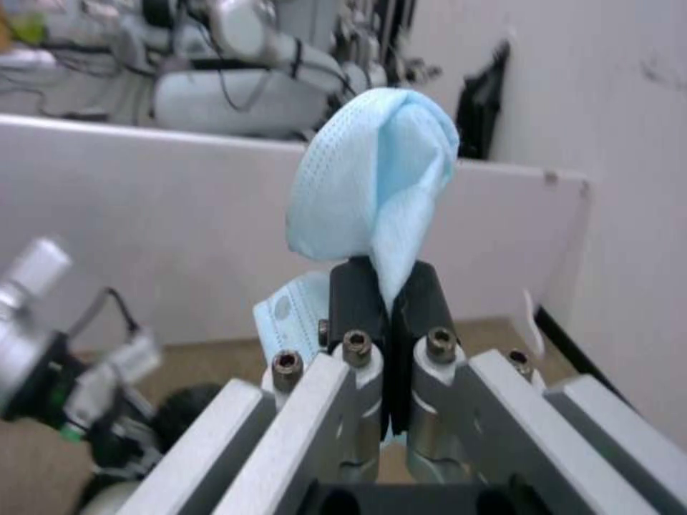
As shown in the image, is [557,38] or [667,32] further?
[557,38]

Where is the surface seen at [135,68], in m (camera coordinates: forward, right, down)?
(2.355, -1.413, -0.974)

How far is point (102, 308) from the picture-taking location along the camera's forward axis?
766 millimetres

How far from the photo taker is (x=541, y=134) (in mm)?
1231

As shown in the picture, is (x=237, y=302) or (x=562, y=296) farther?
(x=562, y=296)

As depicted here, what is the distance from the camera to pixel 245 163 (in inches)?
28.79

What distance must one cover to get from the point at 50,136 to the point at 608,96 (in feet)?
4.437

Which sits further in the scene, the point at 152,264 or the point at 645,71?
the point at 645,71

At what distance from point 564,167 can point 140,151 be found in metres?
1.217

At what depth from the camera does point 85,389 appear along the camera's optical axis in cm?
40.3

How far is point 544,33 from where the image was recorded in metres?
1.202

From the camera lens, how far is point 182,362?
33.82 inches

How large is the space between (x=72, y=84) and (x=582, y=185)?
8.471 feet

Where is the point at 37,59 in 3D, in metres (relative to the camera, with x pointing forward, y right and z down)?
(2.142, -1.881, -0.923)

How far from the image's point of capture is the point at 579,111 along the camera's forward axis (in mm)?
1095

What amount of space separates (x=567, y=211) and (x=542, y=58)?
1.416 feet

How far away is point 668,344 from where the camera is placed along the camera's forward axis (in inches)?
35.56
